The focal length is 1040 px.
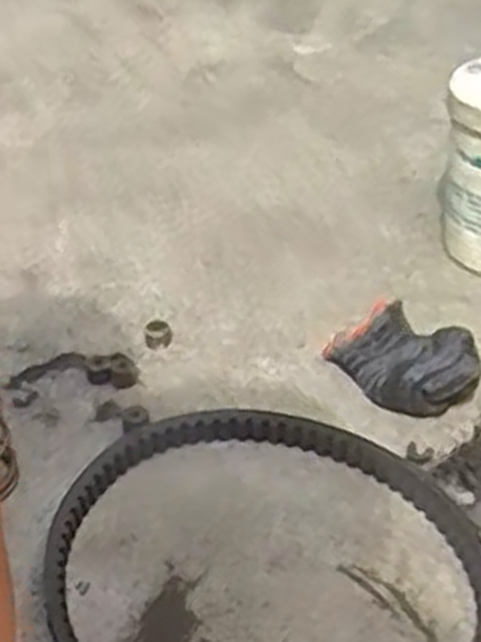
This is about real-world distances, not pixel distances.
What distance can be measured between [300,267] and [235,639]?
35.1cm

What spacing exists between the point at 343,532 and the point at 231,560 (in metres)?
0.06

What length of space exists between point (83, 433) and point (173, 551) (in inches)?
4.80

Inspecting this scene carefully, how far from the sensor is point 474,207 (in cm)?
74.1

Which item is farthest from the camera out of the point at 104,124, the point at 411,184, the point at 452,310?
the point at 104,124

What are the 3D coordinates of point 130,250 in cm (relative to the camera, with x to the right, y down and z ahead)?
(-8.7, -5.5, 82.6)

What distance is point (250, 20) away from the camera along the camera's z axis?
118.5 cm

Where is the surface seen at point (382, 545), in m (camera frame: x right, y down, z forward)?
(0.076, 0.121, 0.556)

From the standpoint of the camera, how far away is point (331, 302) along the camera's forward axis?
0.75m

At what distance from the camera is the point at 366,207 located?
0.86 metres

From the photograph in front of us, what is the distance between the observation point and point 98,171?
933 mm

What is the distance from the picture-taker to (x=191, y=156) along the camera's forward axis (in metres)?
0.95

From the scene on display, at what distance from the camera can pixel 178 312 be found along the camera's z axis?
752 mm

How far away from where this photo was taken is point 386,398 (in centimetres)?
63.9

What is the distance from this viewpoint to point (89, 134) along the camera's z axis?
38.93 inches

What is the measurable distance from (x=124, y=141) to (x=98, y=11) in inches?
15.52

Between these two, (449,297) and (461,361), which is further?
(449,297)

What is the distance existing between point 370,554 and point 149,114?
1.953 ft

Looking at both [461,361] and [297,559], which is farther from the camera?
[461,361]

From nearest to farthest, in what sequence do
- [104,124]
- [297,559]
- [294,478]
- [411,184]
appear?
[297,559] < [294,478] < [411,184] < [104,124]

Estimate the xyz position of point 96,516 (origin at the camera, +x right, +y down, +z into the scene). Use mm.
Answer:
(-83, 112, 585)

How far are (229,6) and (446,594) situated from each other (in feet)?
2.81

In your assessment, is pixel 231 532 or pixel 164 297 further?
pixel 164 297
